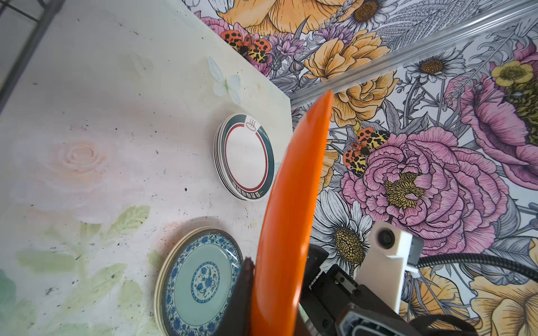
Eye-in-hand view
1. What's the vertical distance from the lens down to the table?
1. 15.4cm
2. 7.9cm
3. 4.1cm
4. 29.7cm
4
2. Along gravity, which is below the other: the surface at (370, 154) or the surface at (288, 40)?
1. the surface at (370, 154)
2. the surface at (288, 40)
2
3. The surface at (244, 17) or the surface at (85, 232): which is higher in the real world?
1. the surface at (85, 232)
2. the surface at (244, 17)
2
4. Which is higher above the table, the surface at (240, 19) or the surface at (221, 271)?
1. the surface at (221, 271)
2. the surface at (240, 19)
2
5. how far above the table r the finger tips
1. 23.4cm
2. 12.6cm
1
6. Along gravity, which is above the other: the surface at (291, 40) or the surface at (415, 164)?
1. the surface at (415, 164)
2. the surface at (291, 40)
1
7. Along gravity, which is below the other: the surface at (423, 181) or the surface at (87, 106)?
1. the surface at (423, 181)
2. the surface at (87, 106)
2
